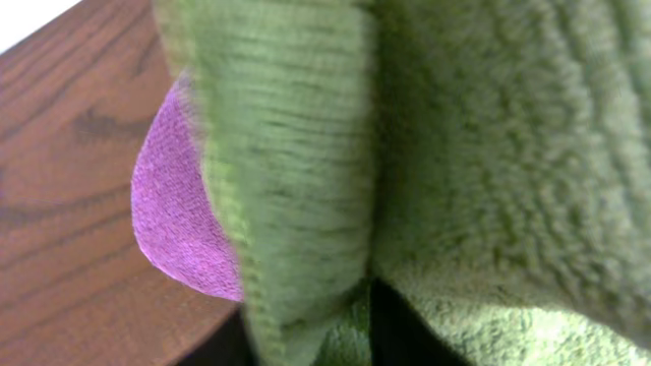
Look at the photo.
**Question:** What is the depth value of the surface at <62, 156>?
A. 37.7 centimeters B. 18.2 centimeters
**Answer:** B. 18.2 centimeters

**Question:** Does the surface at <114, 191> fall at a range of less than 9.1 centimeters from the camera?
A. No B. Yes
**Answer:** A. No

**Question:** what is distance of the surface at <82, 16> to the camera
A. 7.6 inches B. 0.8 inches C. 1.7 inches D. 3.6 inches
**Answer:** A. 7.6 inches

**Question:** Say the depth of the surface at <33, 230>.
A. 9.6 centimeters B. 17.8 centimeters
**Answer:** B. 17.8 centimeters

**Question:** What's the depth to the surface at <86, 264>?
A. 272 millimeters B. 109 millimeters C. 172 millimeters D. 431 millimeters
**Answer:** C. 172 millimeters

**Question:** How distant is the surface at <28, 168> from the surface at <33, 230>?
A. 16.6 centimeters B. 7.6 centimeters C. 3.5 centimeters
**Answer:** C. 3.5 centimeters

